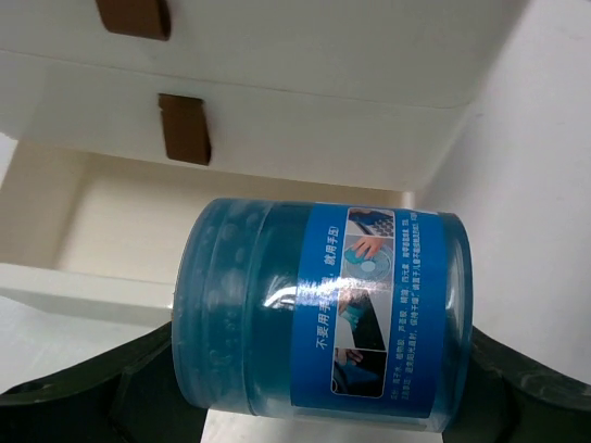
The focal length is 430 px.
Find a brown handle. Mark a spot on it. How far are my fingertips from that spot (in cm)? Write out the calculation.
Where the fingertips would meet: at (324, 312), depth ≈ 14.9 cm
Brown handle: at (143, 19), depth ≈ 14.4 cm
Ahead = object depth - fingertip depth = 14.4 - 14.9 = -0.5 cm
Right of the fingertips ≈ -6.1 cm
Down from the fingertips ≈ -10.1 cm
Distance = √(ahead² + right² + down²) = √((-0.5)² + (-6.1)² + (-10.1)²) = 11.8 cm
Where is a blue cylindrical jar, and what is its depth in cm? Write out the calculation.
Position in the image: (305, 315)
Edge pixels: (175, 299), (470, 325)
Size in pixels = √((470 - 175)² + (325 - 299)²) = 296 px
Actual size ≈ 6.8 cm
Depth = focal length · actual size / size in pixels = 430 · 6.8 / 296 = 9.9 cm
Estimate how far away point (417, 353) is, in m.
0.094
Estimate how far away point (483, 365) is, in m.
0.091
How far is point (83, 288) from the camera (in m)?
0.227
